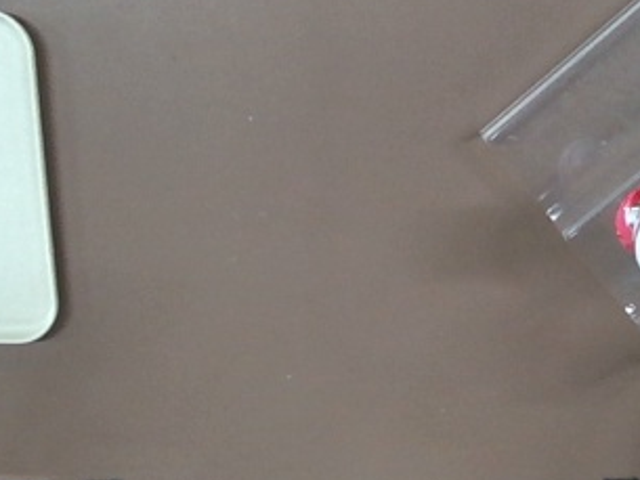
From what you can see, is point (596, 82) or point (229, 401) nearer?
point (596, 82)

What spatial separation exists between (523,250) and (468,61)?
0.472 ft

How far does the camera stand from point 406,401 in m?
0.646

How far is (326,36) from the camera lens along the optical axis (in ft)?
1.930

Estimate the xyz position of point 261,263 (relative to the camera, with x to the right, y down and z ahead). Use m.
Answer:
(-0.043, 0.017, 0.636)

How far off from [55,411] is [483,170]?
15.16 inches

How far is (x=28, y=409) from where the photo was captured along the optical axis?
69.8cm

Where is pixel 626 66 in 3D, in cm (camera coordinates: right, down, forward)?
(21.4, -12.2, 55.7)

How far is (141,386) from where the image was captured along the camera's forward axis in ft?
2.221

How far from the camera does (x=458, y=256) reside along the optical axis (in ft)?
2.005

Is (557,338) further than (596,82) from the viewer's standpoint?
Yes

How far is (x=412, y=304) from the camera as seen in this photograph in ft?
2.052

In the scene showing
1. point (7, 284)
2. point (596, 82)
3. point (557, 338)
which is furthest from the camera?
point (7, 284)

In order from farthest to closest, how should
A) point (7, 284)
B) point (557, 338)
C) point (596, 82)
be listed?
1. point (7, 284)
2. point (557, 338)
3. point (596, 82)

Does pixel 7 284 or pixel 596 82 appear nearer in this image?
pixel 596 82

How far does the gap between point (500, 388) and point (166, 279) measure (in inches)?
10.51

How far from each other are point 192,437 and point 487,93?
0.354 m

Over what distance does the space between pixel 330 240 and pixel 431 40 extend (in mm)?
163

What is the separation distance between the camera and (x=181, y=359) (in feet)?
2.186

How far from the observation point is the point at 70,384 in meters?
0.686

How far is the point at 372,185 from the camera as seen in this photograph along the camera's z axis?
609mm

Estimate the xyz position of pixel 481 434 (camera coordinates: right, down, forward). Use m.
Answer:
(0.125, 0.152, 0.644)

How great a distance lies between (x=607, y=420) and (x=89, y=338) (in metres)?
0.404
